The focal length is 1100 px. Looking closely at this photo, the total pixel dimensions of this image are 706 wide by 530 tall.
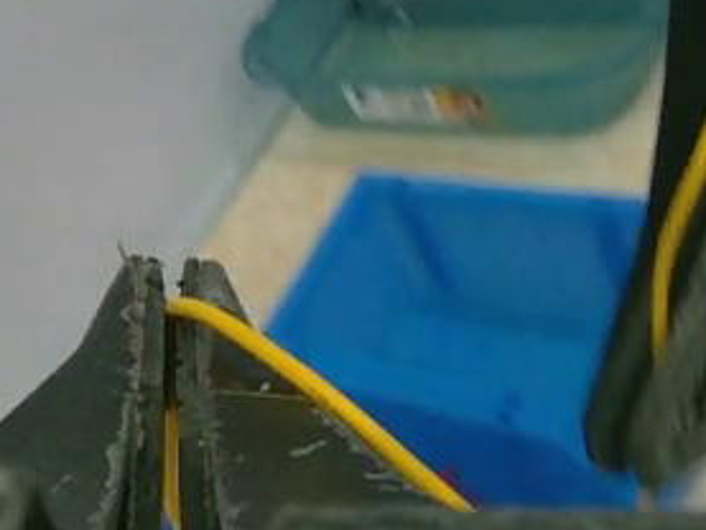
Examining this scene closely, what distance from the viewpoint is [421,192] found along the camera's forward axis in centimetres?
73.1

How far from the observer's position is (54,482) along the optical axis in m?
0.076

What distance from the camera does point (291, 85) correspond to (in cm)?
93.6

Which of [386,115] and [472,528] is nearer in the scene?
[472,528]

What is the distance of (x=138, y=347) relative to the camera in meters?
0.108

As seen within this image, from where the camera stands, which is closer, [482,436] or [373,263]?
[482,436]

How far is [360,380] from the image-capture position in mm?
652

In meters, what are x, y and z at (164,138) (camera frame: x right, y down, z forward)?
(-0.164, -0.109, 0.944)

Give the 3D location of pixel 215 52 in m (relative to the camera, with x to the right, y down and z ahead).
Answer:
(-0.125, -0.192, 0.980)

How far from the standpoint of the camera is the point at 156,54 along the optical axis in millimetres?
923

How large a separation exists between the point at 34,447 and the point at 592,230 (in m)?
0.623

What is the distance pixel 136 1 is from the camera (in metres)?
0.895

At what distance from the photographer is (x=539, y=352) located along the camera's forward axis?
0.755 metres

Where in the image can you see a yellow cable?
(327, 401)

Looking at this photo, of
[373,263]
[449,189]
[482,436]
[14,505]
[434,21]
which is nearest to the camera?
[14,505]

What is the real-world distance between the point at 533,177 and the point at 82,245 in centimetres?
35.9

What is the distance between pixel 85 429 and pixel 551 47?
2.975ft

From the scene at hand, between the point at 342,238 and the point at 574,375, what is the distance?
0.168 metres
